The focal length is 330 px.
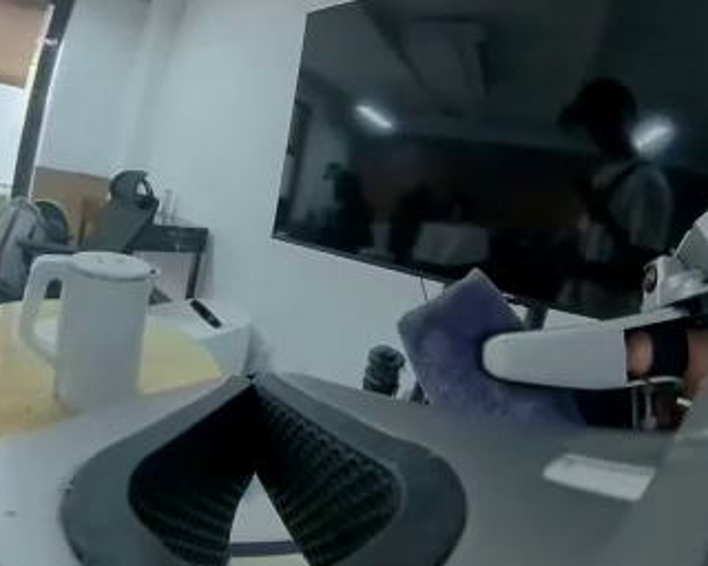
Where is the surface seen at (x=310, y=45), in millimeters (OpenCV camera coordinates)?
(-83, -657, 786)

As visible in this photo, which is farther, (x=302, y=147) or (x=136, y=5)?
(x=136, y=5)

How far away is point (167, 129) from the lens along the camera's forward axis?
1.894m

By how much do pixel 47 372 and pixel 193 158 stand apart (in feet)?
5.446

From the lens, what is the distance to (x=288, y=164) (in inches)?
34.16

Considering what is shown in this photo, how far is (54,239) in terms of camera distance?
930mm

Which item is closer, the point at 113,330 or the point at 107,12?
the point at 113,330

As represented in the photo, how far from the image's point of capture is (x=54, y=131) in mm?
1603

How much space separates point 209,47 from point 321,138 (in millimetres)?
1591

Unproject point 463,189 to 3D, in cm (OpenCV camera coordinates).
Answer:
(22.8, -18.0, 68.4)

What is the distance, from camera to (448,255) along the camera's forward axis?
2.353 ft

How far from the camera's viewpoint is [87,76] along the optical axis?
64.58 inches

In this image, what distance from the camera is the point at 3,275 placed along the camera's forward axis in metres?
0.810

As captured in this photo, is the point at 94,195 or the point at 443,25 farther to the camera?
the point at 94,195

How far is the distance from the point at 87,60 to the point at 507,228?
287.7 centimetres

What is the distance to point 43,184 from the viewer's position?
63.50 inches

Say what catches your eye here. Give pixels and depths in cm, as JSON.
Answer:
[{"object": "kettle", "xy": [94, 328], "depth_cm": 37.1}]

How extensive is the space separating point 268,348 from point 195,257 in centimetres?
66.5
